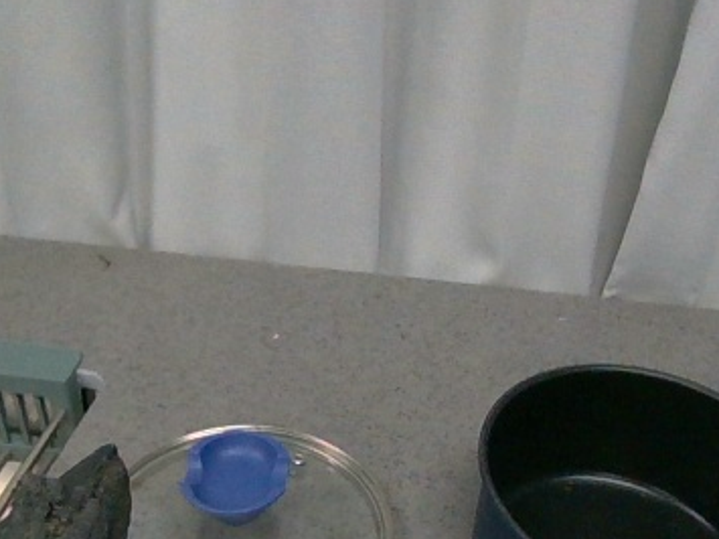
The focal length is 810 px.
Depth of the spot at (659, 426) from the viewer?
[A] 0.463 meters
[B] 0.270 meters
A
In this image, is the spot at (555, 294) over 2 meters away from the camera?
[A] Yes
[B] No
B
So how far away from us is the spot at (355, 140) in this picture?
[A] 0.662 meters
[B] 2.717 meters
[C] 1.341 meters
[D] 0.327 meters
A
Give the depth of the spot at (187, 420) relative to the camera.
[A] 0.174 meters
[B] 0.307 meters
[C] 0.955 meters
[D] 0.541 meters
D
How far away from the viewer does the spot at (675, 209) sit?
[A] 0.395 meters
[B] 1.050 meters
[C] 0.644 meters
C
Find the distance between the spot at (418, 209) and the camera.
[A] 0.349 meters
[B] 0.699 meters
[C] 0.174 meters
[D] 1.399 meters
B
What's the depth to the spot at (39, 29)?
[A] 0.648 meters
[B] 0.421 meters
A
